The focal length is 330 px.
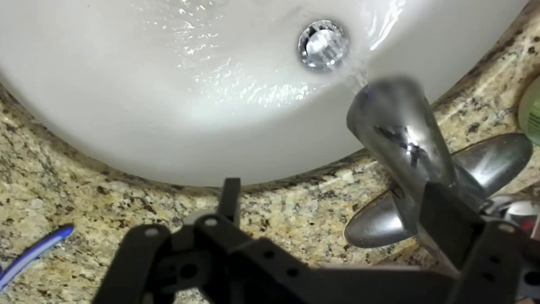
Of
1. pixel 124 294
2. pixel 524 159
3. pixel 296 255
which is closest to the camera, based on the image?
pixel 124 294

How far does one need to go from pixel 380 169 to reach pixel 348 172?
2.4cm

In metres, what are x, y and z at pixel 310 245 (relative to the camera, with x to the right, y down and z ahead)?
(0.036, 0.083, 0.297)

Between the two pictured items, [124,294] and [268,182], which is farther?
[268,182]

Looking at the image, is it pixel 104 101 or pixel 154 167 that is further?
pixel 154 167

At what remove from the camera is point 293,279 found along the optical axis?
0.083m

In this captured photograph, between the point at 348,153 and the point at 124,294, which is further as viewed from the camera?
the point at 348,153

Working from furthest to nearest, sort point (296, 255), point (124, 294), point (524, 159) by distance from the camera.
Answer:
point (296, 255) > point (524, 159) > point (124, 294)

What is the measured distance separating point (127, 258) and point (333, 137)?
0.198m

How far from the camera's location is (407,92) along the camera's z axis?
0.534ft

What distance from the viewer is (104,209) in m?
0.272

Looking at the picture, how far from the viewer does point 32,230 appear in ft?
0.921

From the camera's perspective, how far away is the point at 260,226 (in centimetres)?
28.5

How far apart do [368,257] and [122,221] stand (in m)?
0.218

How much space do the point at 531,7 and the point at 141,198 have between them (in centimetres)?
30.1

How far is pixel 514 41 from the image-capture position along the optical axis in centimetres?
21.5

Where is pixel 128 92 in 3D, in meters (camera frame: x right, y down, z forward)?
(-0.106, -0.045, 0.253)

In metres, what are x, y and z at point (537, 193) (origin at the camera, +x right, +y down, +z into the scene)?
(0.211, 0.032, 0.263)

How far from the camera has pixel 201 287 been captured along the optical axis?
11.6 cm

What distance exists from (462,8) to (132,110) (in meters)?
0.242

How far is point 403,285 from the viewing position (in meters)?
0.090

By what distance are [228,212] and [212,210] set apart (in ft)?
0.503

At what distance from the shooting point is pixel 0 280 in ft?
0.964
